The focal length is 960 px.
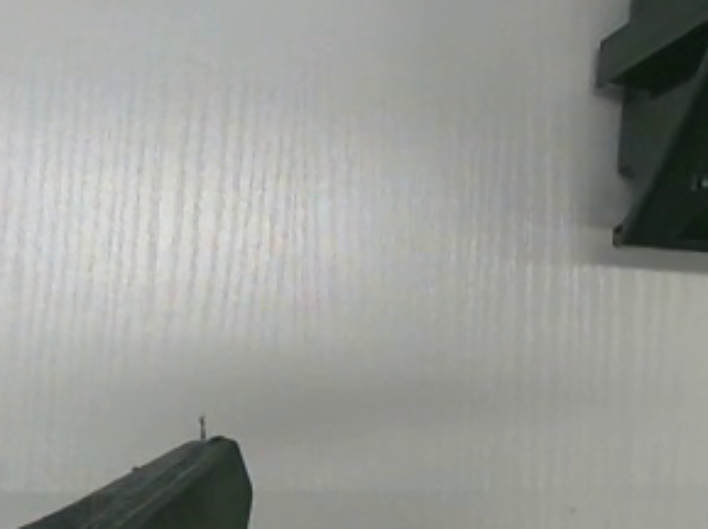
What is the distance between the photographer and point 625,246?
0.263 m

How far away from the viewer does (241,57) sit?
0.905 feet

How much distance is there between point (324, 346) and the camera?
0.274 meters

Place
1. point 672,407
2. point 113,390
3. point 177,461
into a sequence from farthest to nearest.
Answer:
point 672,407 > point 113,390 > point 177,461

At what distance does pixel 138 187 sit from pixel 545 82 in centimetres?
12.0

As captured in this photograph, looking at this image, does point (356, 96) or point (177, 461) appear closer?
point (177, 461)

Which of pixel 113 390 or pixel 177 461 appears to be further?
pixel 113 390

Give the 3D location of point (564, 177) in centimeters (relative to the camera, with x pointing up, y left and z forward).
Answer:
(2.6, -6.3, 28.6)

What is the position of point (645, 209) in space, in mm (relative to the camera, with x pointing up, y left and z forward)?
(15, -77, 249)

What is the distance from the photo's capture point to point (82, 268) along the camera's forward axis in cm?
26.7

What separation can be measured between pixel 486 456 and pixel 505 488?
0.45 inches

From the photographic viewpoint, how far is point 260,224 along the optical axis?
27.4 cm

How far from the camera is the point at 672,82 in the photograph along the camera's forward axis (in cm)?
24.6

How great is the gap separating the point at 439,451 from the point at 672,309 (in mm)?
85

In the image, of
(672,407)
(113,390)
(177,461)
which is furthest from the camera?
(672,407)

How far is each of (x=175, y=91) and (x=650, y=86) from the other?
5.09 inches

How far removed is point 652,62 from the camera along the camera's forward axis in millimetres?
253

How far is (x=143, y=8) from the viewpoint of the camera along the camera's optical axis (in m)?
0.274

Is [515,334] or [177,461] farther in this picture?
[515,334]

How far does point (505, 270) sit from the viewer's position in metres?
0.282

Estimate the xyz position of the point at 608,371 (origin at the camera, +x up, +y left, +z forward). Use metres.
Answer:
(-0.032, -0.078, 0.284)

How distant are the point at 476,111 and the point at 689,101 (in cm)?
7.4

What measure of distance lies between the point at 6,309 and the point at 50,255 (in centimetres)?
1.8
